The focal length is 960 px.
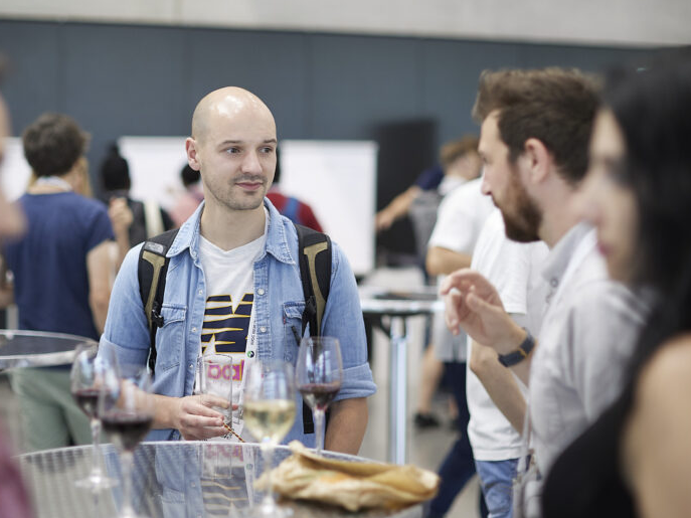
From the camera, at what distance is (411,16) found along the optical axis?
33.0 ft

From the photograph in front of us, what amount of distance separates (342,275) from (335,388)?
0.68 meters

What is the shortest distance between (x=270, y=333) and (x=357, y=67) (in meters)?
7.73

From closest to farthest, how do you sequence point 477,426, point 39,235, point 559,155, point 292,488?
1. point 292,488
2. point 559,155
3. point 477,426
4. point 39,235

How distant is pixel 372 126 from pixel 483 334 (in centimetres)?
781

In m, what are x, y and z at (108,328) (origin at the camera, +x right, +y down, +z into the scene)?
(-0.62, 0.18, 2.48)

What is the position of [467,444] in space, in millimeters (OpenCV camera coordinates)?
(524, 800, 4190)

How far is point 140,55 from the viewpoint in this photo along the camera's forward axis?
911 cm

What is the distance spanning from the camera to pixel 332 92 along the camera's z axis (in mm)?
9735

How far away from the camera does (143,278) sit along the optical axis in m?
2.46

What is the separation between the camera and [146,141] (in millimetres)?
8969

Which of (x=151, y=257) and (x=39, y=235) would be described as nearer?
(x=151, y=257)

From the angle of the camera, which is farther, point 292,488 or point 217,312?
point 217,312

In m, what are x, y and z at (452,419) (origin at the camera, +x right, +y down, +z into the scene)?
(0.76, 1.16, 6.97)

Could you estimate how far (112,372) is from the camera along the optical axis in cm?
162

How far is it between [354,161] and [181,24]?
2.18 m

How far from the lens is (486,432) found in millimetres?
3161

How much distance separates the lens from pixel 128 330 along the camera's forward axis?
2.46 metres

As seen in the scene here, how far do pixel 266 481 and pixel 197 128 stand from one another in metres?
1.22

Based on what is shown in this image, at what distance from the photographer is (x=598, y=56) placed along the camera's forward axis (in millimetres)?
10678

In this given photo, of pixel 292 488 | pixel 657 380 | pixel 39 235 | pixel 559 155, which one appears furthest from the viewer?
pixel 39 235

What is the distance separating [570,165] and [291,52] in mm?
7683

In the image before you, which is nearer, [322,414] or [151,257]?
[322,414]
